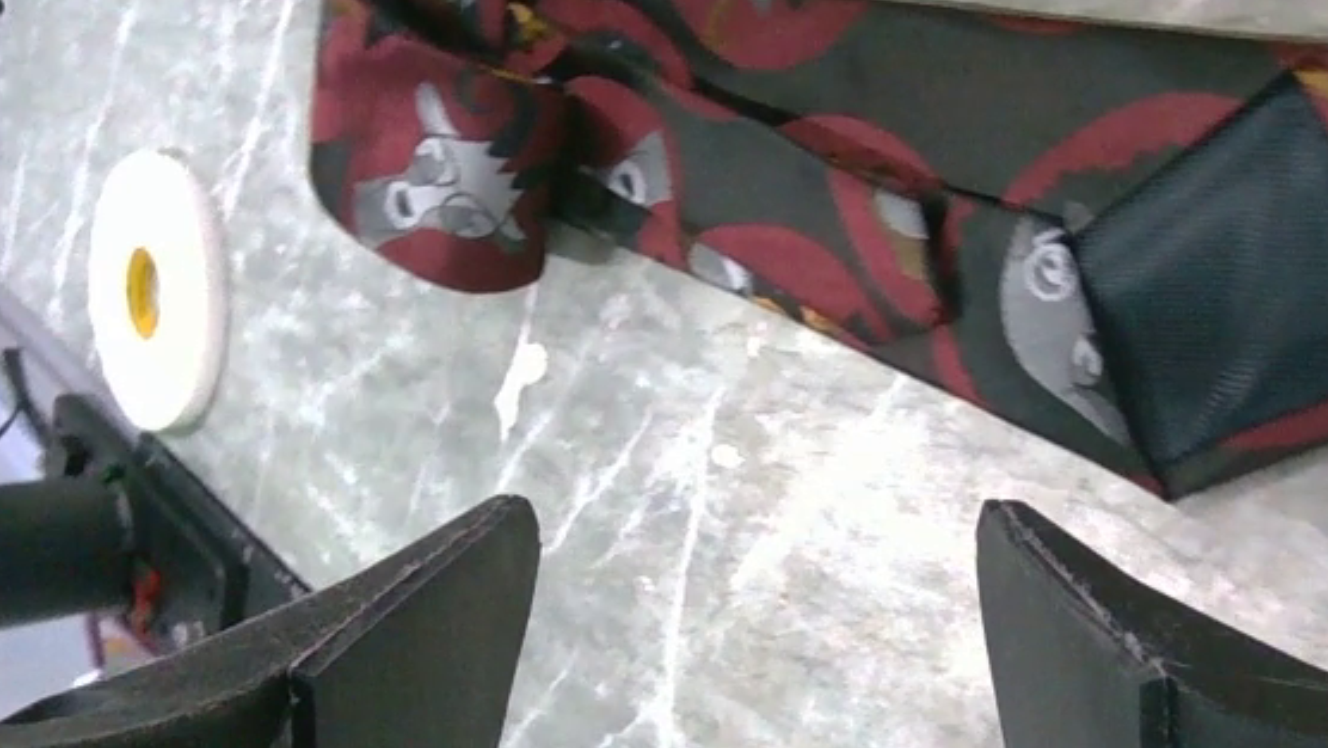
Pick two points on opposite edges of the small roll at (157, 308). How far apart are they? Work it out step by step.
Real size: about 12.1 cm
Endpoints: (157, 151), (157, 431)
Size in pixels = 431 - 151 = 280 px
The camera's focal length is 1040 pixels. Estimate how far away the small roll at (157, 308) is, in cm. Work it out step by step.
Depth = focal length * real size / size in pixels = 1040 * 12.1 / 280 = 44.9 cm
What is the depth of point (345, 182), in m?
0.261
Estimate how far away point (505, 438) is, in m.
0.313
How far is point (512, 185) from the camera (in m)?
0.247
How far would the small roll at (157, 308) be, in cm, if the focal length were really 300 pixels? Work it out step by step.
Depth = focal length * real size / size in pixels = 300 * 12.1 / 280 = 13.0 cm
